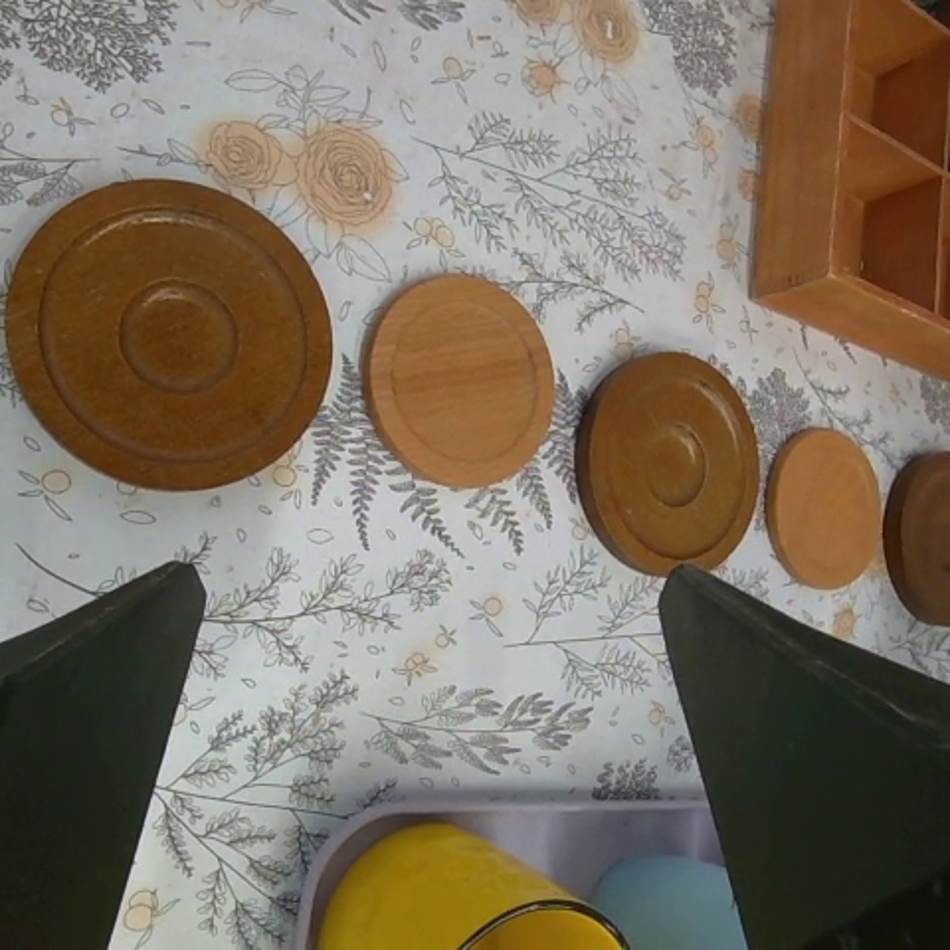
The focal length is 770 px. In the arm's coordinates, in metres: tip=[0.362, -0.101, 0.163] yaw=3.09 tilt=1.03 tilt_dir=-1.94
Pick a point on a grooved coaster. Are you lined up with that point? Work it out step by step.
Grooved coaster: at (173, 341)
Where the gripper would land if lowered vertically: (241, 564)
Offset right in the picture: about -0.027 m
Offset up in the picture: about 0.078 m
Picture right, in the arm's axes = (cos(yaw), sin(yaw)) = (cos(3.09), sin(3.09)) = (-0.999, 0.052)
Picture up, in the arm's axes = (-sin(yaw), cos(yaw)) = (-0.052, -0.999)
Move = offset right * picture right + offset up * picture up = -0.027 * (-0.999, 0.052) + 0.078 * (-0.052, -0.999) = (0.023, -0.079) m
Goal = tip + move = (0.362, -0.101) + (0.023, -0.079) = (0.385, -0.180) m
Distance to move = sqrt(0.023^2 + (-0.079)^2) = 0.082 m
Lined up (within 0.02 m)? 0.082 >= 0.02, so no
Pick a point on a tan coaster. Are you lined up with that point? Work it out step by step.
Tan coaster: at (458, 367)
Where the gripper would land if lowered vertically: (241, 564)
Offset right in the picture: about 0.086 m
Offset up in the picture: about 0.081 m
Picture right, in the arm's axes = (cos(yaw), sin(yaw)) = (cos(3.09), sin(3.09)) = (-0.999, 0.052)
Picture up, in the arm's axes = (-sin(yaw), cos(yaw)) = (-0.052, -0.999)
Move = offset right * picture right + offset up * picture up = 0.086 * (-0.999, 0.052) + 0.081 * (-0.052, -0.999) = (-0.090, -0.076) m
Goal = tip + move = (0.362, -0.101) + (-0.090, -0.076) = (0.272, -0.177) m
Distance to move = sqrt((-0.090)^2 + (-0.076)^2) = 0.118 m
Lined up (within 0.02 m)? 0.118 >= 0.02, so no
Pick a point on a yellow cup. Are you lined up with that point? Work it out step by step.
Yellow cup: at (432, 889)
Where the gripper would land if lowered vertically: (241, 564)
Offset right in the picture: about 0.051 m
Offset up in the picture: about -0.106 m
Picture right, in the arm's axes = (cos(yaw), sin(yaw)) = (cos(3.09), sin(3.09)) = (-0.999, 0.052)
Picture up, in the arm's axes = (-sin(yaw), cos(yaw)) = (-0.052, -0.999)
Move = offset right * picture right + offset up * picture up = 0.051 * (-0.999, 0.052) + (-0.106) * (-0.052, -0.999) = (-0.045, 0.109) m
Goal = tip + move = (0.362, -0.101) + (-0.045, 0.109) = (0.317, 0.008) m
Distance to move = sqrt((-0.045)^2 + 0.109^2) = 0.118 m
Lined up (within 0.02 m)? 0.118 >= 0.02, so no
